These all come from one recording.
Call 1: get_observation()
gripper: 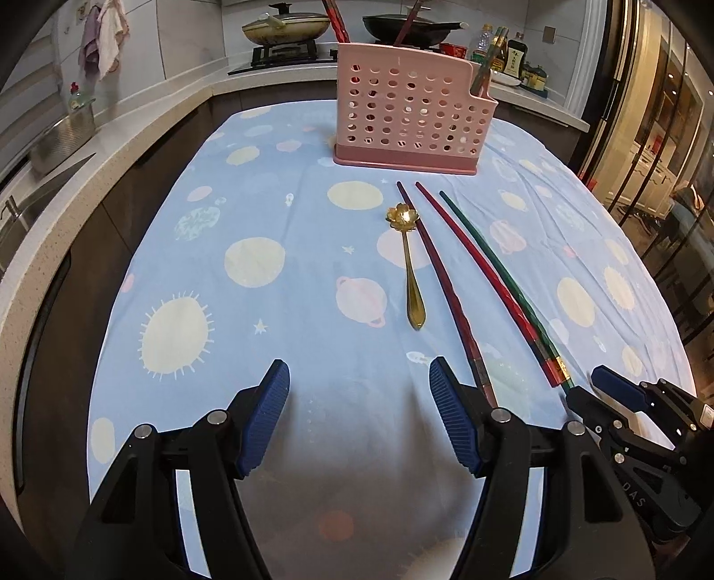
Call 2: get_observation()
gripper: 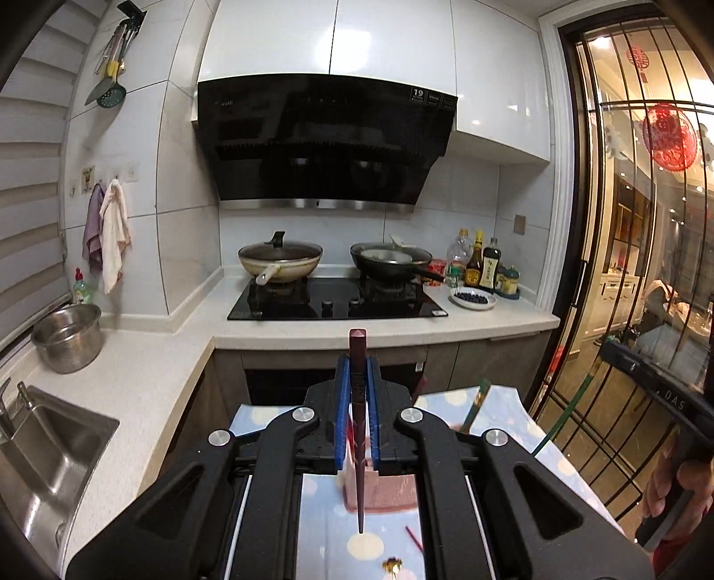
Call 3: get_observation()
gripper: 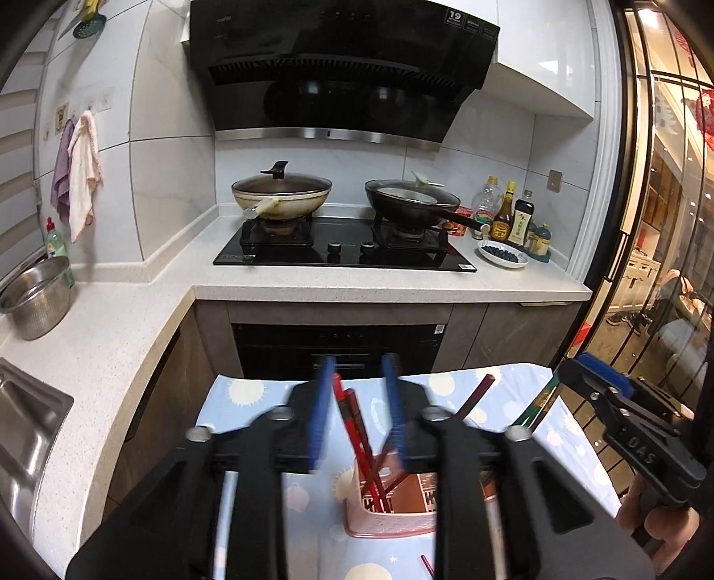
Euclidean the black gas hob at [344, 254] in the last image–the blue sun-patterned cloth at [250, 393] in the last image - 0.476 m
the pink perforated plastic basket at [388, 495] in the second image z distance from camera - 0.317 m
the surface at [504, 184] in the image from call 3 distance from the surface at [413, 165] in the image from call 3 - 0.463 m
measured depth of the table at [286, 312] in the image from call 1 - 0.178 m
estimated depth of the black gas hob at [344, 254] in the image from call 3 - 0.772 m
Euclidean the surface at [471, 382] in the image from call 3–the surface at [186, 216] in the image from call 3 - 0.931 m
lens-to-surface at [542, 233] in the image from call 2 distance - 1.028 m
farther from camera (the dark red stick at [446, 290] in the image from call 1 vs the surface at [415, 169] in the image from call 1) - the surface at [415, 169] in the image from call 1
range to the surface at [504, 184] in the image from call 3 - 1.100 m
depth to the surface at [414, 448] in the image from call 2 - 0.067 m
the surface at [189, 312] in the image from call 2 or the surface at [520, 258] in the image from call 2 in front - the surface at [189, 312] in the image from call 2
